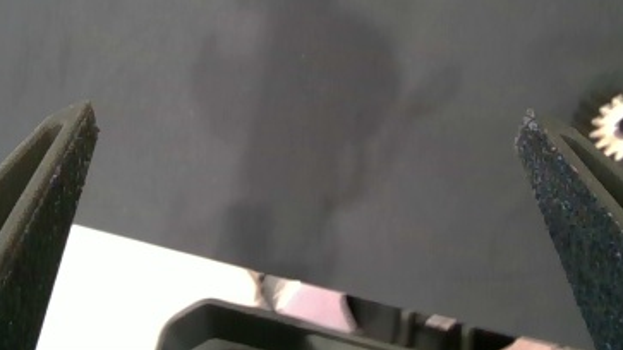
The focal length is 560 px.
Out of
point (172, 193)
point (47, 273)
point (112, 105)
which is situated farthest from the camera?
point (172, 193)

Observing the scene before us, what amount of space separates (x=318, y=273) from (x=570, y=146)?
1.018ft

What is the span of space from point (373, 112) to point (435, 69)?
4.7cm

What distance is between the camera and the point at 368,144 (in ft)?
1.236

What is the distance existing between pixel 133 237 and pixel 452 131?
238 millimetres

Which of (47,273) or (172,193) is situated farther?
(172,193)

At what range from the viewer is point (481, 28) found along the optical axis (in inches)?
13.70

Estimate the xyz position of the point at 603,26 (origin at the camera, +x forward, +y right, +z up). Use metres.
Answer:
(0.348, 0.176, 0.091)

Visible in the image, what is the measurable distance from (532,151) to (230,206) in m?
0.290

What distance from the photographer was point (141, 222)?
399mm

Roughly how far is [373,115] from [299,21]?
0.078 metres

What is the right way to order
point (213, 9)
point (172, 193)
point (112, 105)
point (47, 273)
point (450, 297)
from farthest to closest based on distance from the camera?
point (450, 297) → point (172, 193) → point (112, 105) → point (213, 9) → point (47, 273)

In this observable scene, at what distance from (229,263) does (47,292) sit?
1.048 feet

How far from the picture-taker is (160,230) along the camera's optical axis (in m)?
0.401

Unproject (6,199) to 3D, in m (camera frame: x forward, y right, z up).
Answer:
(0.089, -0.051, -0.004)

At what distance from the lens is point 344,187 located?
0.388 metres

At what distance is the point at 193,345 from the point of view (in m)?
0.457

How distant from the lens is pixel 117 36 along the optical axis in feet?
1.142

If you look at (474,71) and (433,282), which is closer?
(474,71)

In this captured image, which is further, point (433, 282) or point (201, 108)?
point (433, 282)

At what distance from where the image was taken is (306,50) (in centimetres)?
35.3

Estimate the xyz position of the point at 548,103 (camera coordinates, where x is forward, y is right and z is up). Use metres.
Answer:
(0.366, 0.150, 0.046)

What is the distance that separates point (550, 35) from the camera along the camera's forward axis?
13.76 inches
